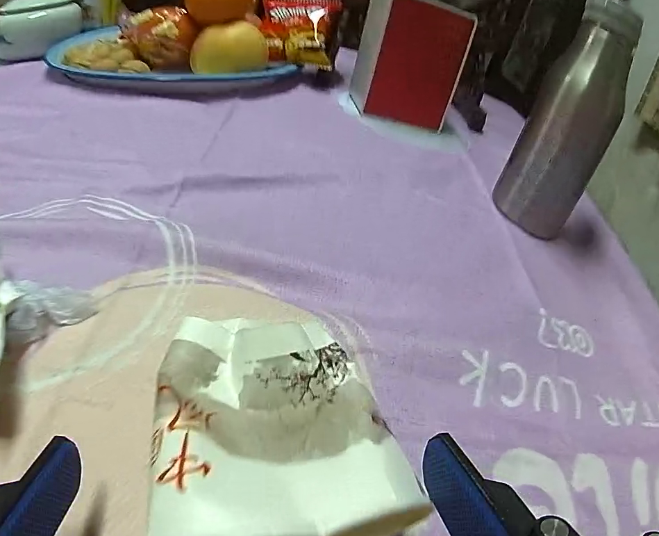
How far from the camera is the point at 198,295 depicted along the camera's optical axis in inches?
7.35

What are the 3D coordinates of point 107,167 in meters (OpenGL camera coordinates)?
(-0.142, 0.071, -0.250)

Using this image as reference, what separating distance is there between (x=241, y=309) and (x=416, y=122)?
34.3cm

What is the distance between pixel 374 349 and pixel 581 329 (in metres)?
0.165

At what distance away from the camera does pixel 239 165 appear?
28.5cm

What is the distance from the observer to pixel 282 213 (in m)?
0.251

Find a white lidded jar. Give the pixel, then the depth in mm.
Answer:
(37, 24), 392 mm

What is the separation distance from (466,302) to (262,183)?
14.7 cm

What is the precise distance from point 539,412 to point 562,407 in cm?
2.0

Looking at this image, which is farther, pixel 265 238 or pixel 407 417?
pixel 265 238

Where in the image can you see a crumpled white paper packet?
(273,438)

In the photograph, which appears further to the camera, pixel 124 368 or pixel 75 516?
pixel 124 368

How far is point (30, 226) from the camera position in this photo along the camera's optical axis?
0.631 ft

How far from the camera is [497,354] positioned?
0.695 feet

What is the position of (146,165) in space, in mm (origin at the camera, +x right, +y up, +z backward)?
(-118, 71, -261)

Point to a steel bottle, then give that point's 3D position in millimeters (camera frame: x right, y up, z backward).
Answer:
(564, 118), at (189, 121, -288)

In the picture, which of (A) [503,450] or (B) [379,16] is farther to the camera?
(B) [379,16]

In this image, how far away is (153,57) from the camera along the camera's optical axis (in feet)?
1.271

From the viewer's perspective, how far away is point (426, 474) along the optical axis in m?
0.111

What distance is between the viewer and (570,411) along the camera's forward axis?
0.196 metres
